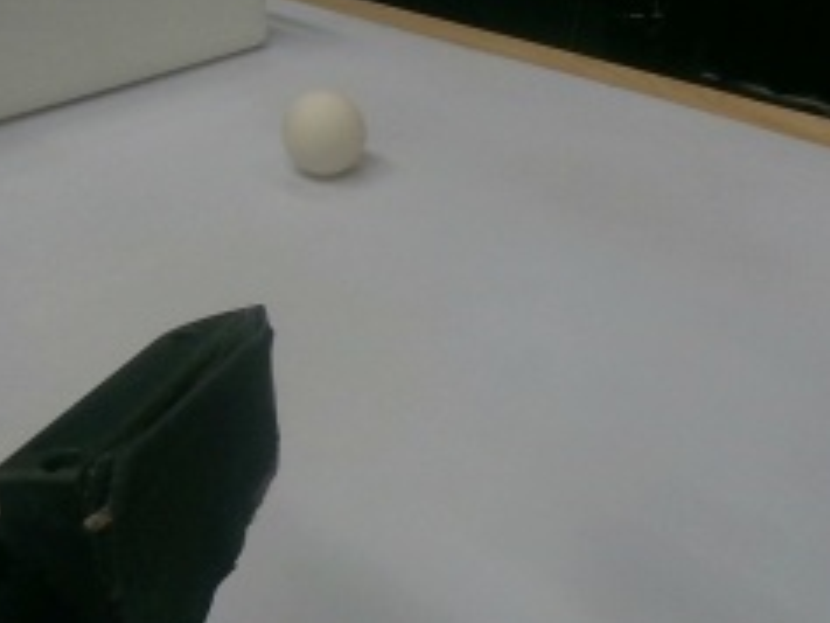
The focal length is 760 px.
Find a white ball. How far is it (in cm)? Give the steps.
Location: (323, 134)
Edges: (325, 92), (325, 176)
Size in pixels = 176 − 92 = 84 px
Physical size ≈ 3.9 cm
Distance = focal length × physical size / size in pixels = 760 × 3.9 / 84 = 35.3 cm
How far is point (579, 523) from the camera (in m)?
0.214
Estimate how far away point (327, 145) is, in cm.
35.3
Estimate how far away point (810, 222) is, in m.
0.355
